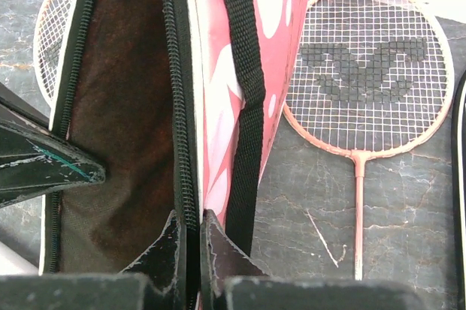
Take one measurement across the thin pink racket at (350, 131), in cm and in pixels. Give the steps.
Real size ≈ 14.4 cm
Edges: (285, 116), (414, 147)
Apparent size = √((414 - 285)² + (147 - 116)²) = 133 px
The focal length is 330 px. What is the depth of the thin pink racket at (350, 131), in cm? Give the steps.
Distance from the camera = focal length · real size / apparent size = 330 · 14.4 / 133 = 35.7 cm
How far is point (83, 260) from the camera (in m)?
0.208
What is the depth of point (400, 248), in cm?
33.7
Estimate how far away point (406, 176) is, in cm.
35.4
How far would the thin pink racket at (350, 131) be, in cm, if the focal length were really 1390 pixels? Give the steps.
Distance from the camera = focal length · real size / apparent size = 1390 · 14.4 / 133 = 150.5 cm
